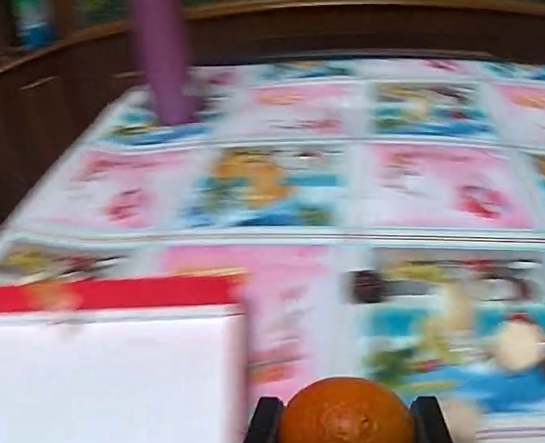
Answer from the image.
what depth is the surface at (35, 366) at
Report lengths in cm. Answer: About 25.8 centimeters.
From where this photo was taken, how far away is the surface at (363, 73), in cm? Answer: About 57.5 centimeters from the camera.
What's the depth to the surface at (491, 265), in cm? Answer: About 29.1 centimeters.
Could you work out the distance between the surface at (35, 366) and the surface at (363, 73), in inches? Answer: Looks like 19.1 inches.
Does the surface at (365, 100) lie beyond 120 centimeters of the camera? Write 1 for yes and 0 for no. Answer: 0
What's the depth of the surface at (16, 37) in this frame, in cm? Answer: It's about 132.4 centimeters away.
